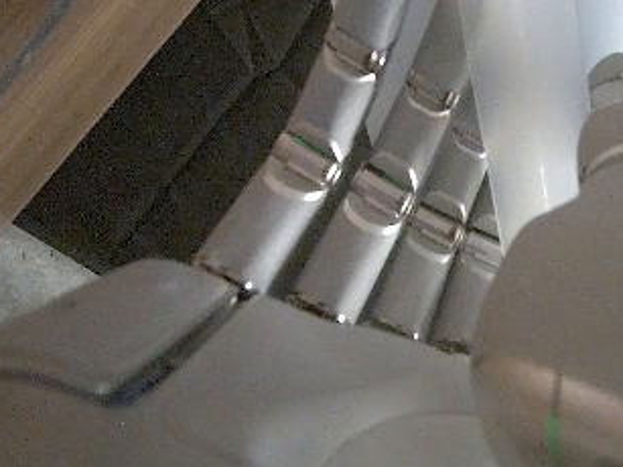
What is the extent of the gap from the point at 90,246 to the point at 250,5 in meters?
0.399

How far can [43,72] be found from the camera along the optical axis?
0.420 meters

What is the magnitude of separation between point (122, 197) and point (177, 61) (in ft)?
0.652

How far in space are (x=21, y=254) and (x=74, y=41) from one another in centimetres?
45.3

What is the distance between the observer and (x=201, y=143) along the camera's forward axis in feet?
2.216

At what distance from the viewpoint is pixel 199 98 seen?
649 millimetres

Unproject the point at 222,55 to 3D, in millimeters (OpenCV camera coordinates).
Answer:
(-103, -209, 622)

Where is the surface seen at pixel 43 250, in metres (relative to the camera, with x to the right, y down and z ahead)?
(-0.357, 0.020, 0.777)

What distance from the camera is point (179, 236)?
0.742m

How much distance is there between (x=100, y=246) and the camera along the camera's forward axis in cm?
76.3

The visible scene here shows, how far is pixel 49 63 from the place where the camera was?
41.6 cm

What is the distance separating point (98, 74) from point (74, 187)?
247 mm

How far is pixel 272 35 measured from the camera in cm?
60.2

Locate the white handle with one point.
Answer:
[546, 1]

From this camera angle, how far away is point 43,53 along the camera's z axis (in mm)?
394
